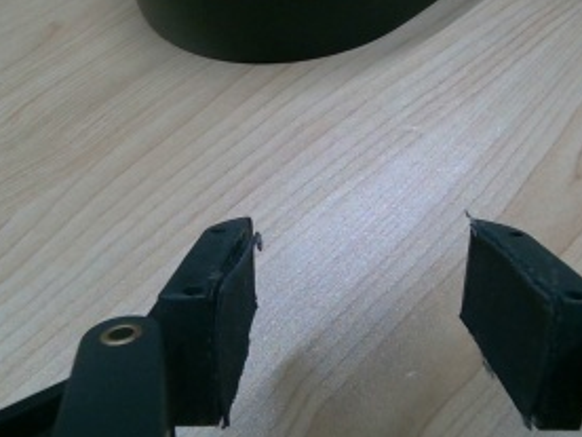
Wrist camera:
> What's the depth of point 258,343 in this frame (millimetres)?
127 mm
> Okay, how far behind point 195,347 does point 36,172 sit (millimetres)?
101 mm
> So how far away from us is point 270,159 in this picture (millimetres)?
162 mm
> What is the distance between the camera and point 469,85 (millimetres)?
169 mm
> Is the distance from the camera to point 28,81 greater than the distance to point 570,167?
yes
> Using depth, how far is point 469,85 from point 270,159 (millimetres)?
80 mm
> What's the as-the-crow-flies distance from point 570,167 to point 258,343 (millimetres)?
113 mm
